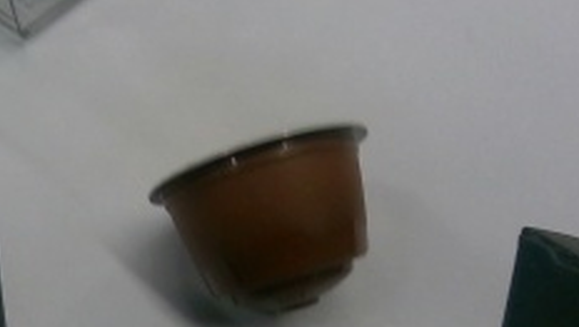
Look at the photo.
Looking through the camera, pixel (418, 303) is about 15cm away.
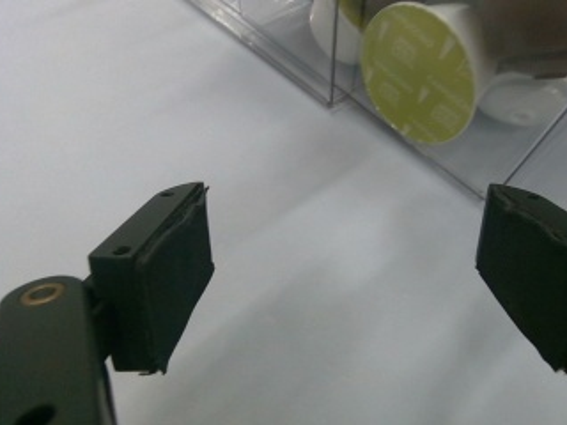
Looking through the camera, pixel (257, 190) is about 16cm away.
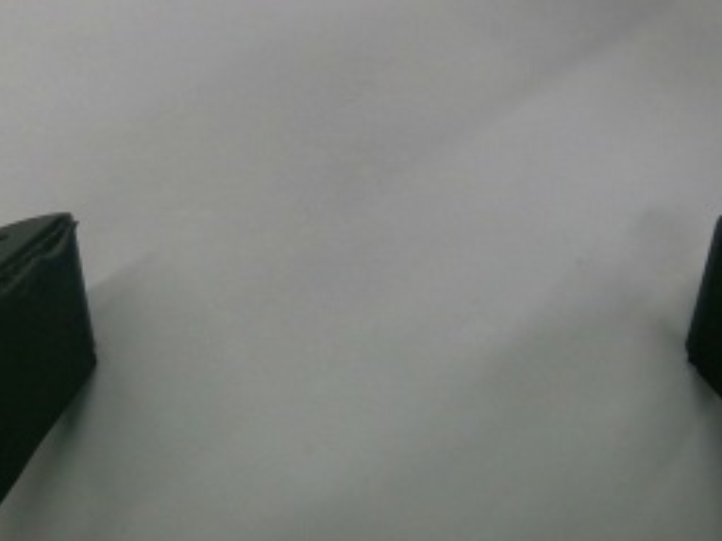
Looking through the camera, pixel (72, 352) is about 8cm away.
